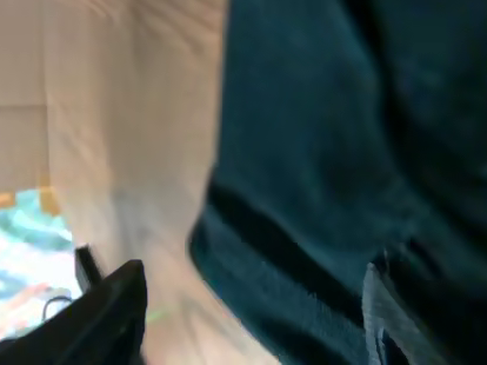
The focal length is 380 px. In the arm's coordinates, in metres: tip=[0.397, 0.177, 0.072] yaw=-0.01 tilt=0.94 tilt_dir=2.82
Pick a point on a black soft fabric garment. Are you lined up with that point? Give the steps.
Black soft fabric garment: at (428, 117)
Where the gripper would land if lowered vertically: (425, 222)
Gap right in the picture ≈ -0.003 m
Gap up in the picture ≈ 0.039 m
Picture right, in the arm's axes = (cos(yaw), sin(yaw)) = (cos(-0.01), sin(-0.01)) = (1.000, -0.010)
Picture up, in the arm's axes = (-sin(yaw), cos(yaw)) = (0.010, 1.000)
Move = gap right × picture right + gap up × picture up = -0.003 × (1.000, -0.010) + 0.039 × (0.010, 1.000) = (-0.003, 0.039) m
Goal = tip + move = (0.397, 0.177) + (-0.003, 0.039) = (0.394, 0.216) m
Distance to move = √((-0.003)² + 0.039²) = 0.039 m
Lined up (within 0.02 m)? 0.039 ≥ 0.02, so no
